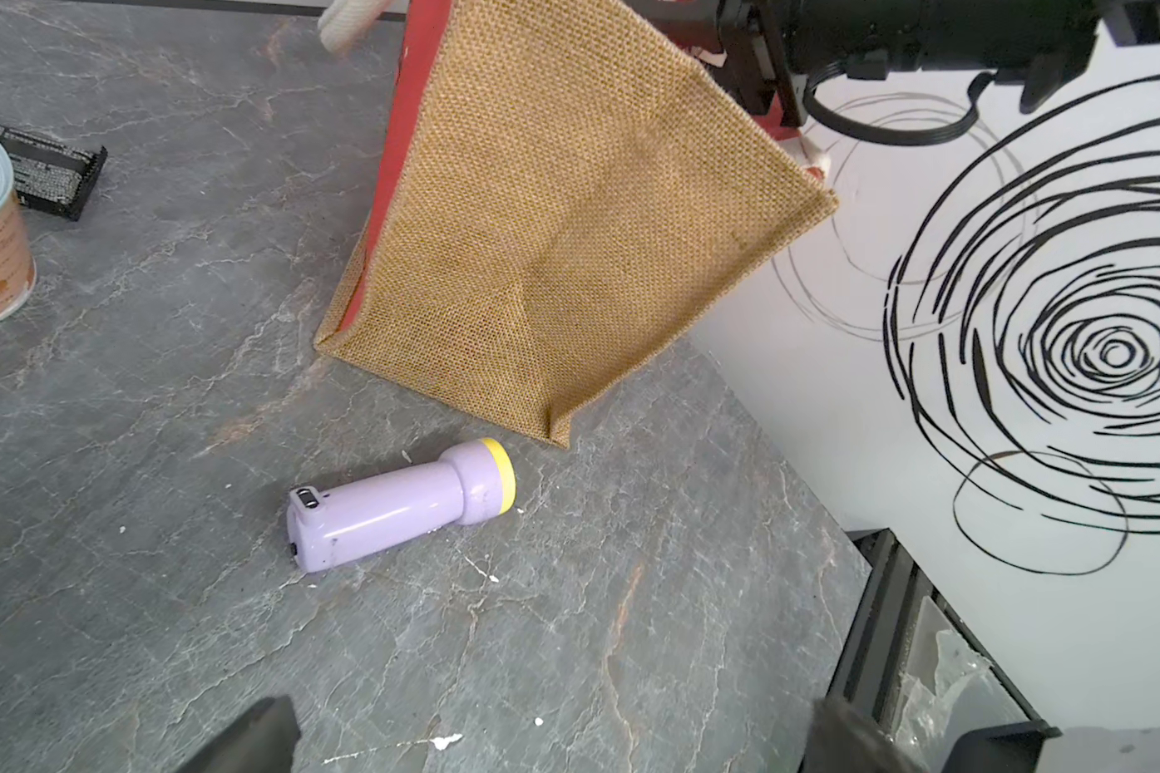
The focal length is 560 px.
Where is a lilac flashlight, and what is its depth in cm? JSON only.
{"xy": [349, 522], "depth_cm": 28.0}
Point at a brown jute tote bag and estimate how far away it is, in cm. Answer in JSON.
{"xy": [587, 193], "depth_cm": 29.0}
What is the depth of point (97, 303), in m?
0.302
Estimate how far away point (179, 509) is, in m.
0.276
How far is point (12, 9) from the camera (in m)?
0.359
